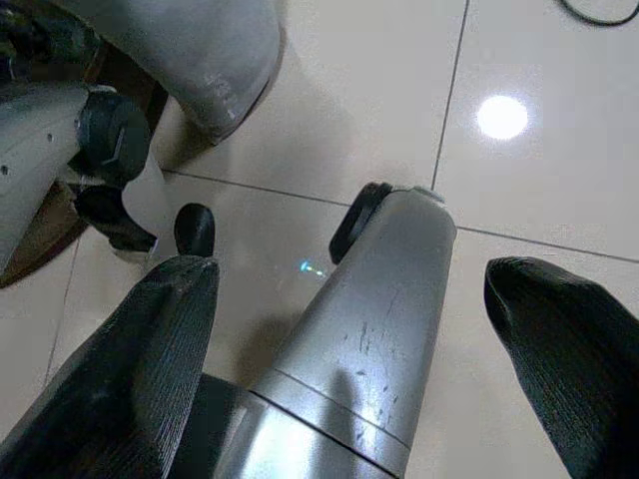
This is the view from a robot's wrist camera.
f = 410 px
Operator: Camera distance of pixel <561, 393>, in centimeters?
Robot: 7.5 cm
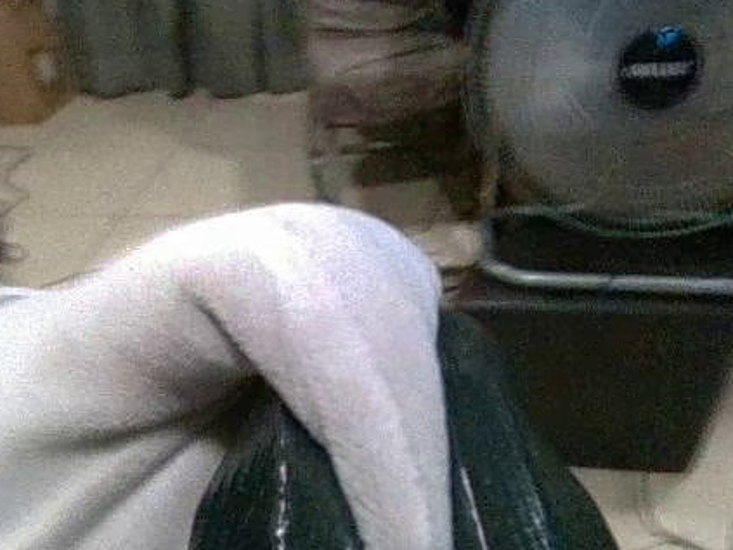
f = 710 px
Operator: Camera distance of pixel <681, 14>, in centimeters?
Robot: 81.5 cm
